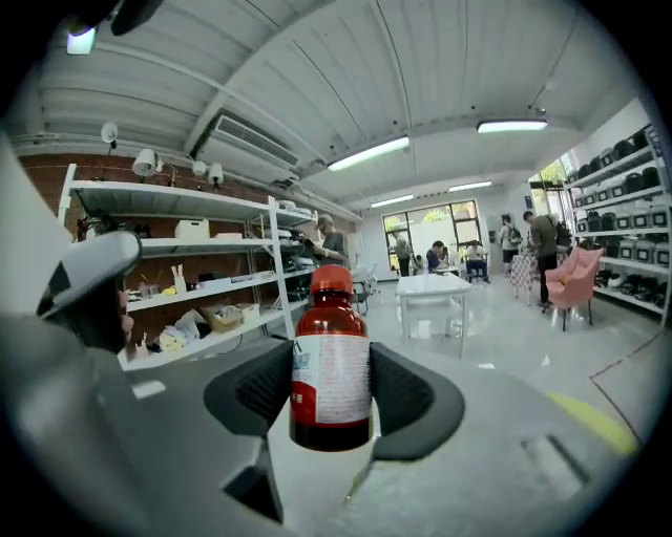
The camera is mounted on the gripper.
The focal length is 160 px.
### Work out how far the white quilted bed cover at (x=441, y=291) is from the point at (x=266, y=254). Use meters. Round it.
This image doesn't seem to have a white quilted bed cover in it.

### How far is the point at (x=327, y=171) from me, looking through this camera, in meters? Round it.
~2.8 metres

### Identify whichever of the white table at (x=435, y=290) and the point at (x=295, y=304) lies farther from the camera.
the point at (x=295, y=304)

